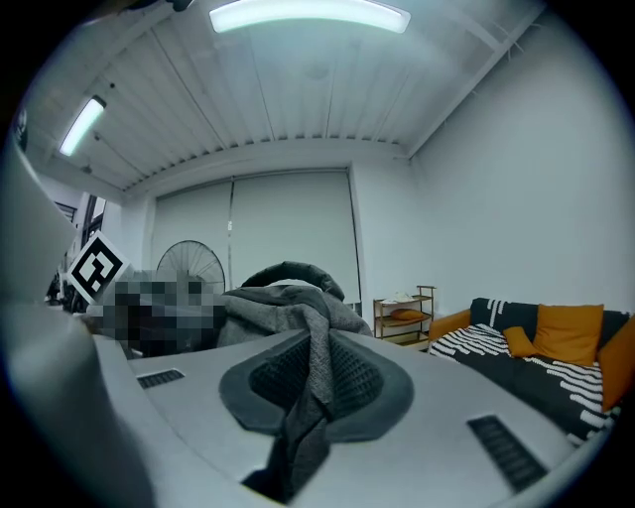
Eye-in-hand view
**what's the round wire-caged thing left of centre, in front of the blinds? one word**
Fan

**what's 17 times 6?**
17 times 6 is 102.

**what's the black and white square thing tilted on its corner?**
A printed fiducial marker

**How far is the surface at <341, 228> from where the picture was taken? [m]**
Around 2.36 m.

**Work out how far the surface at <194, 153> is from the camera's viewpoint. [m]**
Roughly 1.93 m.

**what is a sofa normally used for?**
It's used for sitting or lounging on.

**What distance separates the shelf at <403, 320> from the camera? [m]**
The camera is 1.72 m from the shelf at <403, 320>.

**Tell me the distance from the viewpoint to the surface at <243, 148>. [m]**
Roughly 2.06 m.

